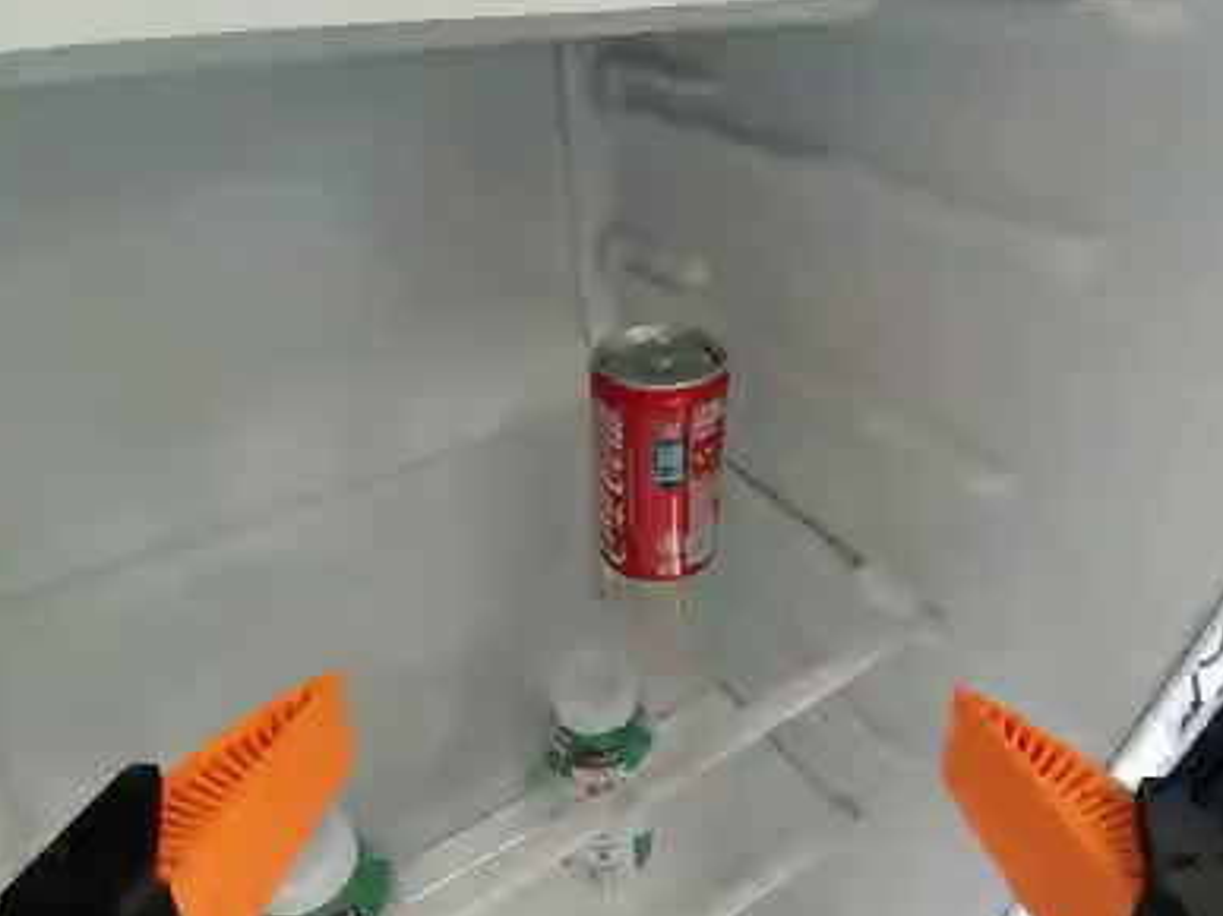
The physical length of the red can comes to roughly 4.3 in.
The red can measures 2.1 in across.
